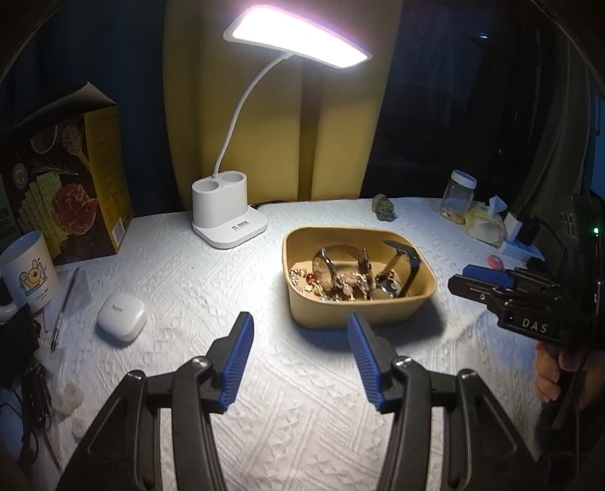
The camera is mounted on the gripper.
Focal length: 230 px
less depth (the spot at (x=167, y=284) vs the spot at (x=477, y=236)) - the spot at (x=167, y=284)
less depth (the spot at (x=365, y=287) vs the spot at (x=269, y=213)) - the spot at (x=365, y=287)
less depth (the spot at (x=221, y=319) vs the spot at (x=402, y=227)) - the spot at (x=221, y=319)
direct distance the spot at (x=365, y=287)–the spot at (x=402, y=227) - 21.5 centimeters
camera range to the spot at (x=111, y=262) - 25.8 centimeters
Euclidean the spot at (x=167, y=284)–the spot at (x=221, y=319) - 8.8 centimeters
